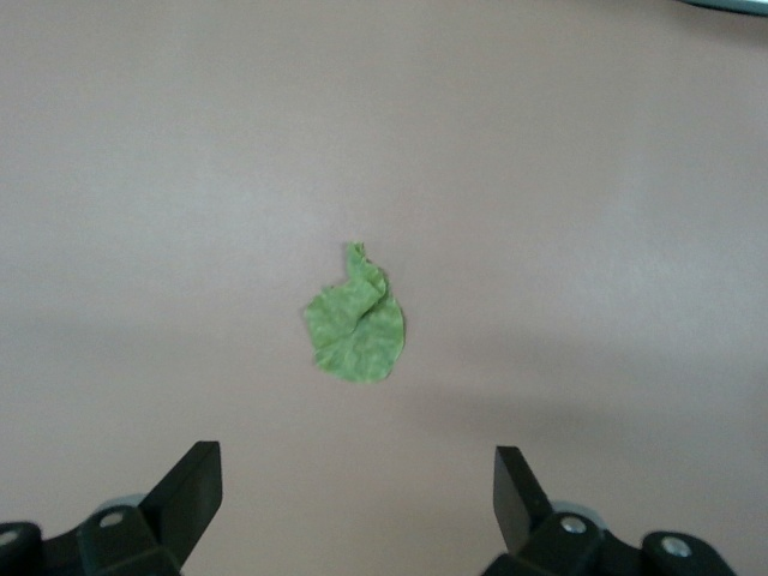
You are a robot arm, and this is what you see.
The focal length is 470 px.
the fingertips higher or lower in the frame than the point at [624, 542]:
higher
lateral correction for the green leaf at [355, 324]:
left
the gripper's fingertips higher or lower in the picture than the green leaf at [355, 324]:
lower
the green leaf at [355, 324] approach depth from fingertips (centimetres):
34.2
